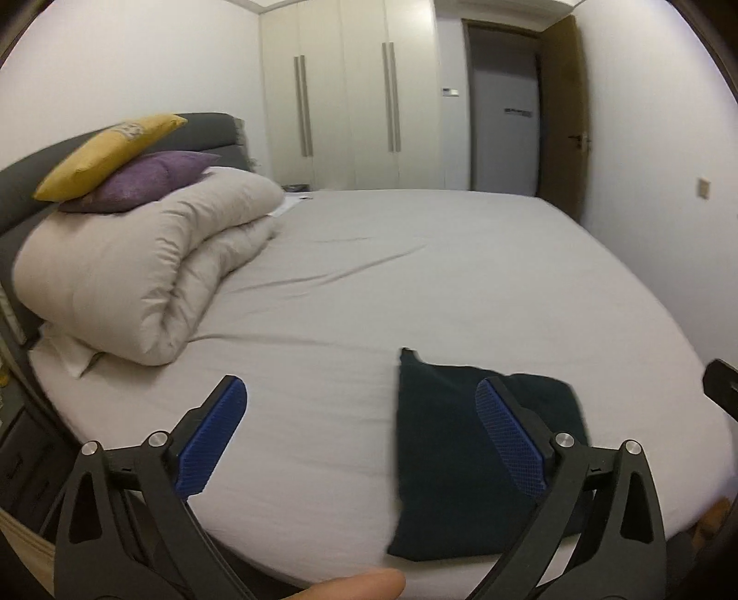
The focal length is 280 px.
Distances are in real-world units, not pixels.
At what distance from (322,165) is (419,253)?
179.4 cm

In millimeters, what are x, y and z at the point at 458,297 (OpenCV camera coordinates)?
(207, -1, 606)

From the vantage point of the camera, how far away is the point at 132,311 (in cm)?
33.9

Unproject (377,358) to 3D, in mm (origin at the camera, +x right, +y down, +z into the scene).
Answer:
(21, 101, 467)

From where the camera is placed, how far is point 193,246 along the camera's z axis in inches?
20.19

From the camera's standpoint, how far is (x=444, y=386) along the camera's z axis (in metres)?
0.385

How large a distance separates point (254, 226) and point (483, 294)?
0.655m

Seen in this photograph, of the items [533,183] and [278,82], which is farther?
[533,183]

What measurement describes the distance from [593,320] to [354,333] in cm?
52.5

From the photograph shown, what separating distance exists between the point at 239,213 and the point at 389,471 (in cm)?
66.6

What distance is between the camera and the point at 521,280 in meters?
0.647

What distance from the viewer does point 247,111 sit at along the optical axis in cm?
184.0

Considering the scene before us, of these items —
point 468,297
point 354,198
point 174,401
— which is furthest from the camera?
point 354,198

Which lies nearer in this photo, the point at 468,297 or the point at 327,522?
the point at 327,522

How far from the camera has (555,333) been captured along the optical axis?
463 millimetres

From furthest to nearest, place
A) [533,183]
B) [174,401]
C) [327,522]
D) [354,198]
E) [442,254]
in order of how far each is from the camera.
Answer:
[533,183], [354,198], [442,254], [174,401], [327,522]

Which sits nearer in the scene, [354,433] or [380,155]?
[354,433]

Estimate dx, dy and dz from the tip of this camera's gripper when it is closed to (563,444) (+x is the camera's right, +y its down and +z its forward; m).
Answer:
(0.062, 0.010, -0.067)

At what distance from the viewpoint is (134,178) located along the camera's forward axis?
1.455ft

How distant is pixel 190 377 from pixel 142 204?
0.381 m

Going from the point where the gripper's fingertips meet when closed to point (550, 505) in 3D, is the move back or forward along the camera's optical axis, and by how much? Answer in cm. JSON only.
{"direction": "back", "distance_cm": 8.7}

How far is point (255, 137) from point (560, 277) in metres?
2.390

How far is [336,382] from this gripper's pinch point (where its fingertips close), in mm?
315

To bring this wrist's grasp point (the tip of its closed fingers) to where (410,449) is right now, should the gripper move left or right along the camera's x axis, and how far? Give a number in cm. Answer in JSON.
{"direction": "right", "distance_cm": 5.5}

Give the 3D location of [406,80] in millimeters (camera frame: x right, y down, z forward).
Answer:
(322, -1680, 1730)

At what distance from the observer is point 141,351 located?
0.369 m

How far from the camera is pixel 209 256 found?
59.5cm
